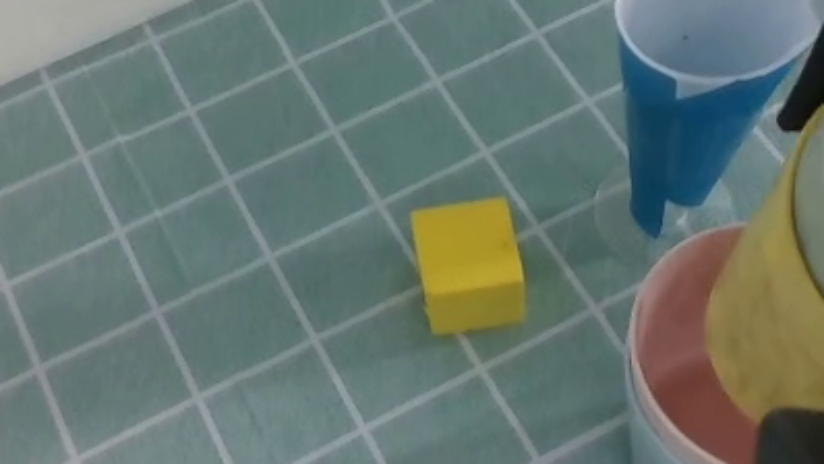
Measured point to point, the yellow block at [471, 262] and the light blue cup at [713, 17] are 5 inches apart.
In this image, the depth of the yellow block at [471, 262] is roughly 18 inches.
